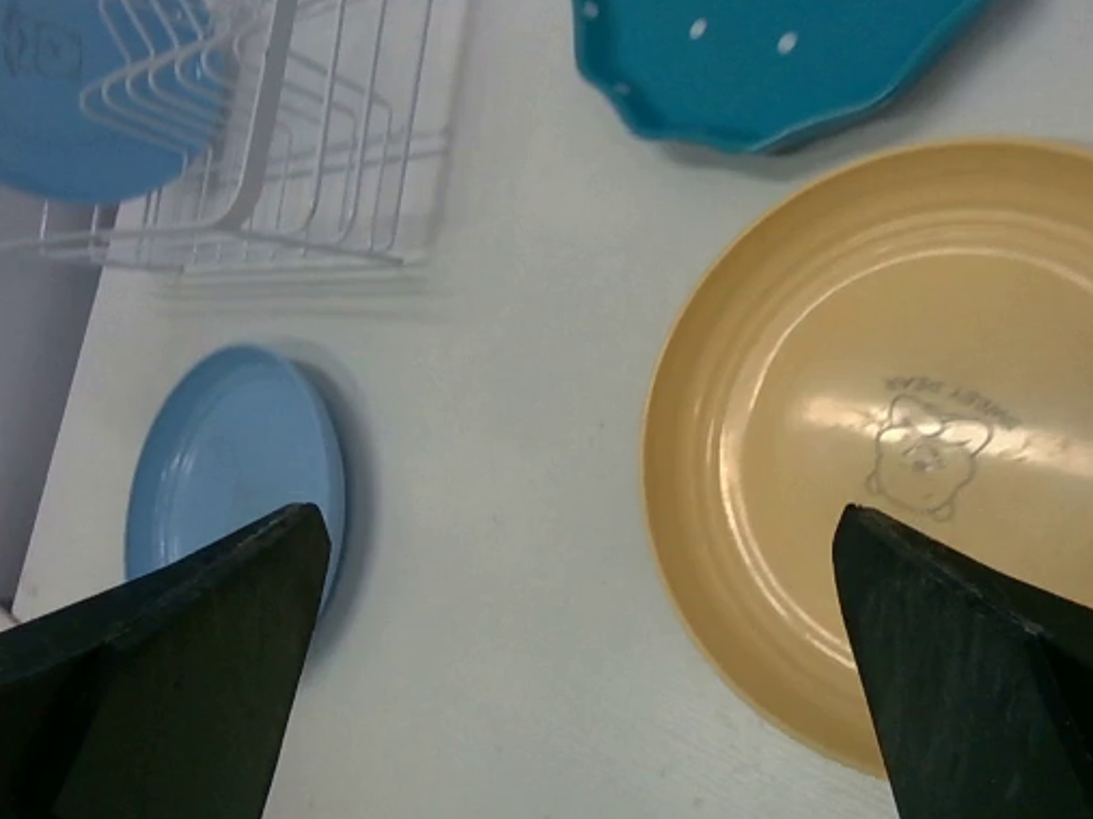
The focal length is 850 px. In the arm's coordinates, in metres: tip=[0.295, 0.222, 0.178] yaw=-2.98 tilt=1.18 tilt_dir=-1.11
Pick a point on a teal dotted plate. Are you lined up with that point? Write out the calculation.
Teal dotted plate: at (798, 1)
Where the gripper would land if it went straight down: (877, 560)
Offset right in the picture ≈ -0.008 m
Offset up in the picture ≈ 0.213 m
Picture right, in the arm's axes = (cos(yaw), sin(yaw)) = (cos(-2.98), sin(-2.98)) = (-0.987, -0.161)
Picture up, in the arm's axes = (-sin(yaw), cos(yaw)) = (0.161, -0.987)
Move = offset right × picture right + offset up × picture up = -0.008 × (-0.987, -0.161) + 0.213 × (0.161, -0.987) = (0.042, -0.209) m
New position = tip + move = (0.295, 0.222) + (0.042, -0.209) = (0.337, 0.013) m
Length of the move = √(0.042² + (-0.209)²) = 0.213 m
Lined up (within 0.02 m)? 0.213 ≥ 0.02, so no
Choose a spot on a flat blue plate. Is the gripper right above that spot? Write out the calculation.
Flat blue plate: at (240, 475)
Where the gripper would land if it went straight down: (877, 560)
Offset right in the picture ≈ -0.368 m
Offset up in the picture ≈ 0.061 m
Picture right, in the arm's axes = (cos(yaw), sin(yaw)) = (cos(-2.98), sin(-2.98)) = (-0.987, -0.161)
Picture up, in the arm's axes = (-sin(yaw), cos(yaw)) = (0.161, -0.987)
Move = offset right × picture right + offset up × picture up = -0.368 × (-0.987, -0.161) + 0.061 × (0.161, -0.987) = (0.373, -0.001) m
New position = tip + move = (0.295, 0.222) + (0.373, -0.001) = (0.668, 0.221) m
Length of the move = √(0.373² + (-0.001)²) = 0.373 m
Lined up (within 0.02 m)? 0.373 ≥ 0.02, so no
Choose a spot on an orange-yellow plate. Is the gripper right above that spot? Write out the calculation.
Orange-yellow plate: at (971, 432)
Where the gripper would land if it went straight down: (877, 560)
Offset right in the picture ≈ 0.034 m
Offset up in the picture ≈ 0.040 m
Picture right, in the arm's axes = (cos(yaw), sin(yaw)) = (cos(-2.98), sin(-2.98)) = (-0.987, -0.161)
Picture up, in the arm's axes = (-sin(yaw), cos(yaw)) = (0.161, -0.987)
Move = offset right × picture right + offset up × picture up = 0.034 × (-0.987, -0.161) + 0.040 × (0.161, -0.987) = (-0.027, -0.045) m
New position = tip + move = (0.295, 0.222) + (-0.027, -0.045) = (0.268, 0.177) m
Length of the move = √((-0.027)² + (-0.045)²) = 0.052 m
Lined up (within 0.02 m)? 0.052 ≥ 0.02, so no
